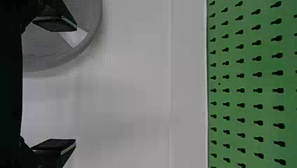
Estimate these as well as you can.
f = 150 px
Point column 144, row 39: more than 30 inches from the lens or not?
No

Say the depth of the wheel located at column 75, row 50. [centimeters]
29.4 centimeters

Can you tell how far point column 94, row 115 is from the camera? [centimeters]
34.9 centimeters

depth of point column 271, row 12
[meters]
0.447 meters

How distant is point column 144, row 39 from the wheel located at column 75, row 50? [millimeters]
209 millimeters

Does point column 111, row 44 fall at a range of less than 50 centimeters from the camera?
Yes

